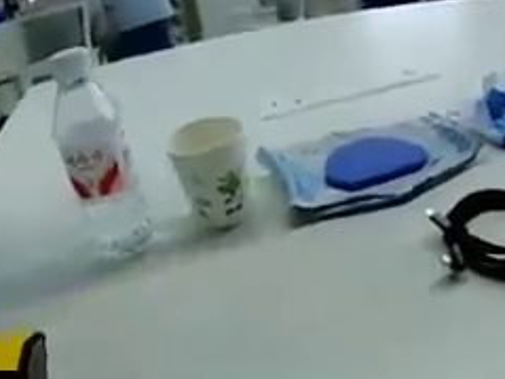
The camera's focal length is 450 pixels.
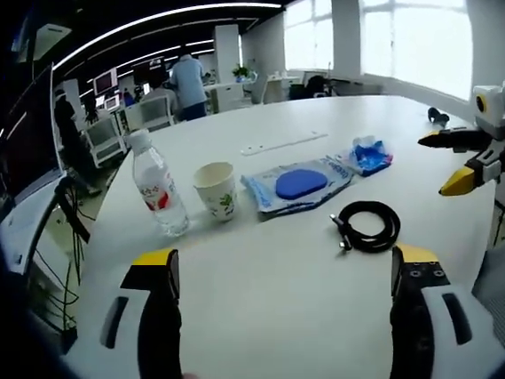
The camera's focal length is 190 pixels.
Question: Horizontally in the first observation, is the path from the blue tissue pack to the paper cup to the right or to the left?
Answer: Left

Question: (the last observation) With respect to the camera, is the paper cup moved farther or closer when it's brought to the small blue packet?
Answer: Farther

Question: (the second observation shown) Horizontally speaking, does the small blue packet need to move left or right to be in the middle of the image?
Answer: Left

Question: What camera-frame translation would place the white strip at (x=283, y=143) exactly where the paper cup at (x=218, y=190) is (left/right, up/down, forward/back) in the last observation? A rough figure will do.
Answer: Left by 4 inches, then down by 4 inches, then back by 12 inches

